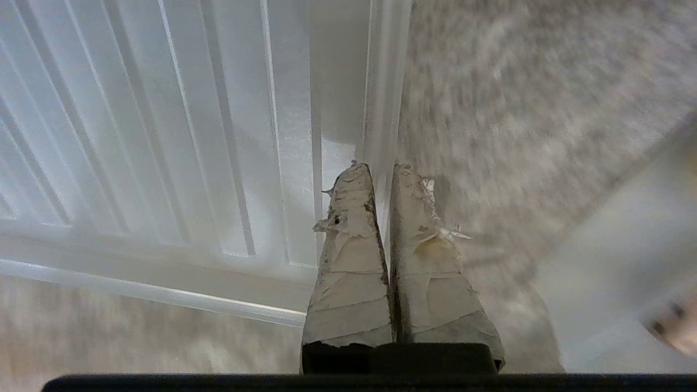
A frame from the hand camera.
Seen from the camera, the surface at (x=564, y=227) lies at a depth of 24 centimeters.
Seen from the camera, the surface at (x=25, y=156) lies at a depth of 24 centimeters.
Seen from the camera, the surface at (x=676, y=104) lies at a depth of 19 centimeters.
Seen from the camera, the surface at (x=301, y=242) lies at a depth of 25 centimeters.
